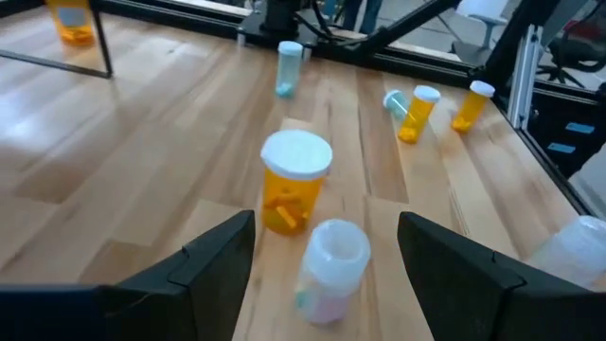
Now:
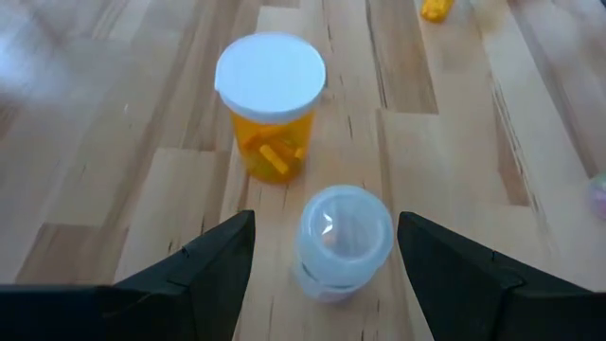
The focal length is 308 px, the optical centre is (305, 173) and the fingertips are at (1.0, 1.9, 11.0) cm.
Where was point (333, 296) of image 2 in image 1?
[328, 313]
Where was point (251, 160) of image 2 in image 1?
[269, 216]
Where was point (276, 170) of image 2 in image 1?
[288, 224]
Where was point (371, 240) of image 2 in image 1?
[357, 251]
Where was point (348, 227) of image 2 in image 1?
[341, 242]
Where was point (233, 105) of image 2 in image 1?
[272, 166]
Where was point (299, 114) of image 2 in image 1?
[313, 177]
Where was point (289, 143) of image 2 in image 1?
[298, 207]
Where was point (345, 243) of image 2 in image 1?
[339, 251]
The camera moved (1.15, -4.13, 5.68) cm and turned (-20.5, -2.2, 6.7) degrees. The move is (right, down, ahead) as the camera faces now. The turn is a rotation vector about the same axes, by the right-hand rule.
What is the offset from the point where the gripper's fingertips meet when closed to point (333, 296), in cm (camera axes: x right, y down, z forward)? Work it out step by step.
In image 1: (328, 313)
Lens distortion: small
With the camera's turn undone = (328, 313) rotated by (20.5, 2.2, -6.7) degrees = (346, 191)
Disparity in y = 191 - 296 = -105 px
Pixels from centre = 191 - 173 = 18 px
Depth = (focal length × move down - pixels from centre × move ahead) / disparity = (308 × (-4.13) - 18 × 5.68) / (-105) = (-1272.04 - 102.24) / (-105) = -1374.28 / (-105) = 13.1 cm
Right of the camera = (x - centre x) × depth / focal length = (333 - 305) × 13.1 / 308 = 1.2 cm
Down from the camera = (y - centre y) × depth / focal length = (296 - 173) × 13.1 / 308 = 5.2 cm
Offset = (right, down, depth) - fingertips = (1.2, 5.2, 13.1) - (1.0, 1.9, 11.0) = (0.2, 3.3, 2.1) cm
Would closing now pinch that exact spot? no
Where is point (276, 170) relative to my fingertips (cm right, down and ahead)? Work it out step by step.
In image 1: (288, 224)
Lens distortion: small
With the camera's turn undone = (288, 224) rotated by (20.5, 2.2, -6.7) degrees = (299, 114)
Disparity in y = 114 - 170 = -56 px
Pixels from centre = 114 - 173 = -59 px
Depth = (focal length × move down - pixels from centre × move ahead) / disparity = (308 × (-4.13) - (-59) × 5.68) / (-56) = (-1272.04 - (-335.12)) / (-56) = -936.92 / (-56) = 16.7 cm
Right of the camera = (x - centre x) × depth / focal length = (276 - 305) × 16.7 / 308 = -1.6 cm
Down from the camera = (y - centre y) × depth / focal length = (170 - 173) × 16.7 / 308 = -0.2 cm
Offset = (right, down, depth) - fingertips = (-1.6, -0.2, 16.7) - (1.0, 1.9, 11.0) = (-2.6, -2.1, 5.7) cm
Would closing now pinch that exact spot? no
